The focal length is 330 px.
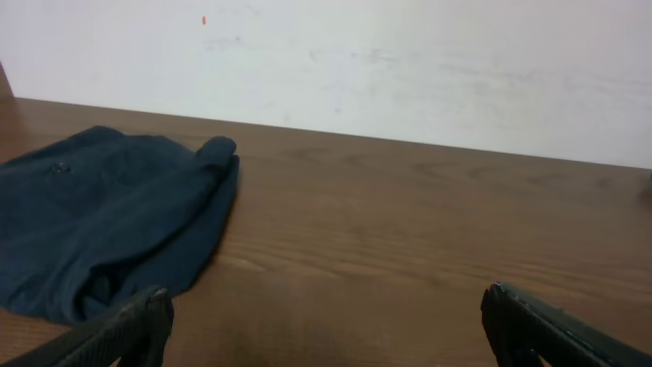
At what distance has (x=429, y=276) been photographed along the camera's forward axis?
13.11 inches

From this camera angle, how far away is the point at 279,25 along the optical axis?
20.08 inches

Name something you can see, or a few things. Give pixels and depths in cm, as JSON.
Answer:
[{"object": "plain white wall", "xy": [409, 61], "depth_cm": 53.3}]

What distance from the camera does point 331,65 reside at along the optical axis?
21.20 inches

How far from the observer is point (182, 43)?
1.727ft

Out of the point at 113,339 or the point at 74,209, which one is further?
the point at 74,209

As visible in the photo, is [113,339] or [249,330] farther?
[249,330]

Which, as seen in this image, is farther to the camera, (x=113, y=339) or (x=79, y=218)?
(x=79, y=218)

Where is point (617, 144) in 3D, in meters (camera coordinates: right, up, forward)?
(0.534, 0.074, 0.605)

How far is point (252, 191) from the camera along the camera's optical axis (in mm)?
420

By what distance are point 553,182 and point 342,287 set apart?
43.9 cm

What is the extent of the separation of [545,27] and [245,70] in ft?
1.565

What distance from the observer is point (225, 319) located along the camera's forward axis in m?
0.265

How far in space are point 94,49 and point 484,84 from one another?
645 mm

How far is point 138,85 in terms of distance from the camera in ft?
1.846

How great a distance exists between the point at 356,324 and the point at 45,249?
25.2cm

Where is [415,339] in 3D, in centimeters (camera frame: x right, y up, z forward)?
(7.1, -12.8, 27.1)

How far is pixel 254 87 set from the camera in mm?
560
